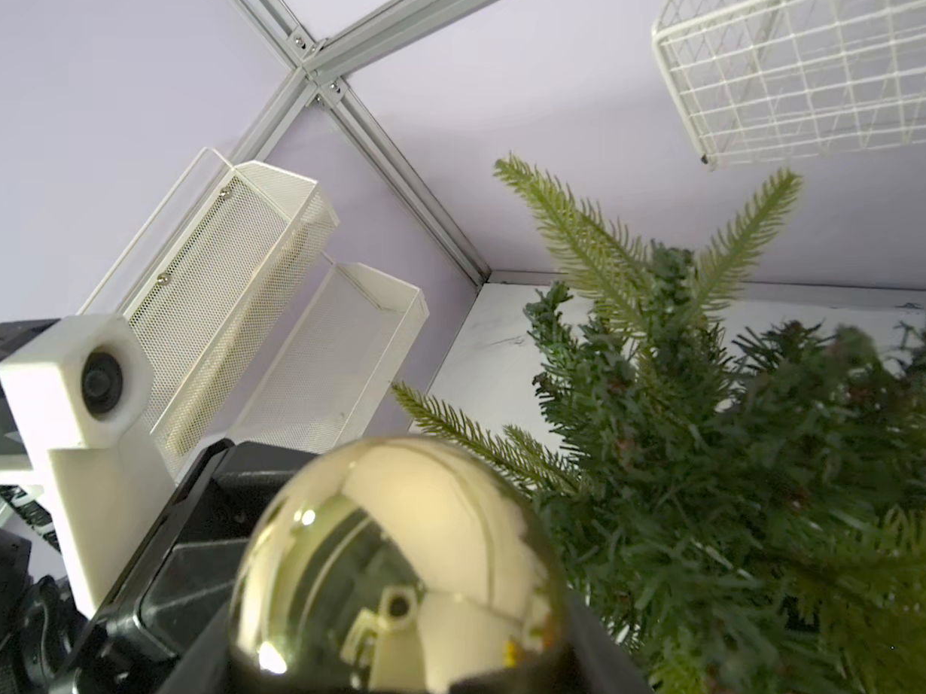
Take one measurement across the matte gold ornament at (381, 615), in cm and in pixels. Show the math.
Physical span ≈ 4.7 cm
Endpoints: (231, 614), (564, 618)
Span in the image = sqrt((564 - 231)^2 + (618 - 614)^2) = 333 px
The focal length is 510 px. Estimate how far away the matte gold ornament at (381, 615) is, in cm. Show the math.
Distance from the camera = focal length * physical span / span in the image = 510 * 4.7 / 333 = 7.2 cm
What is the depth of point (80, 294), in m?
0.521
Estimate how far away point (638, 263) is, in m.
0.216
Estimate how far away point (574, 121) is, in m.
0.505
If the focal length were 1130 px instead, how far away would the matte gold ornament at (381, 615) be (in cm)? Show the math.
Distance from the camera = focal length * physical span / span in the image = 1130 * 4.7 / 333 = 15.9 cm
